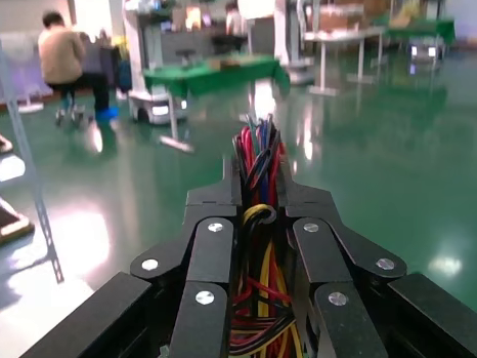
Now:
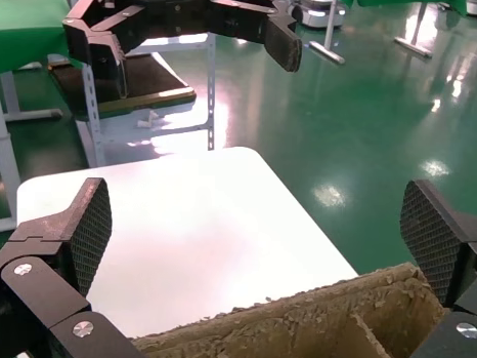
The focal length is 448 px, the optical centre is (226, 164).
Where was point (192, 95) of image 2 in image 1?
[30, 228]
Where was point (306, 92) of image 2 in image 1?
[164, 188]
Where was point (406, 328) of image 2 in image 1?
out of view
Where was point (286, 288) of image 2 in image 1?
out of view
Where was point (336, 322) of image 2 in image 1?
out of view
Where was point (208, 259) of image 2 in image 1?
out of view
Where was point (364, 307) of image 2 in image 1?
out of view
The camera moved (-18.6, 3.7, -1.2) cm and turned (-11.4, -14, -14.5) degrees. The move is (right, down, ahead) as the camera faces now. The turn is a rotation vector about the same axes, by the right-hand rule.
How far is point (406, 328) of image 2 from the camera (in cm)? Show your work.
Same point in image 1: out of view, so can't triangulate
Estimated depth ~ 49.0 cm
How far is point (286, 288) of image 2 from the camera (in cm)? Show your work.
Same point in image 1: out of view, so can't triangulate
Estimated depth ~ 80.2 cm
